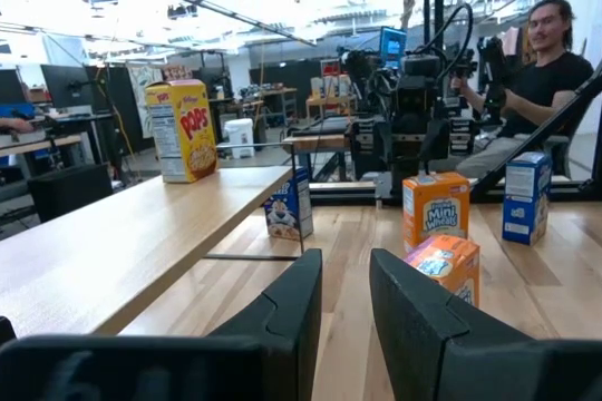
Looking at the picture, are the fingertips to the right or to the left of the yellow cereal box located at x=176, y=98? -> Right.
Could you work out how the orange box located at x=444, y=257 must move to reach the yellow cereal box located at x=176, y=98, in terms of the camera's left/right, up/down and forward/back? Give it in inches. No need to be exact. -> Left by 10 in, up by 7 in, forward by 7 in.
